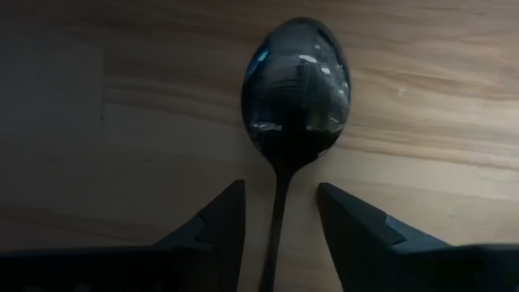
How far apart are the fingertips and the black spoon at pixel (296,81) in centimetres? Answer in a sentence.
The distance from the fingertips to the black spoon at pixel (296,81) is 4.7 cm.

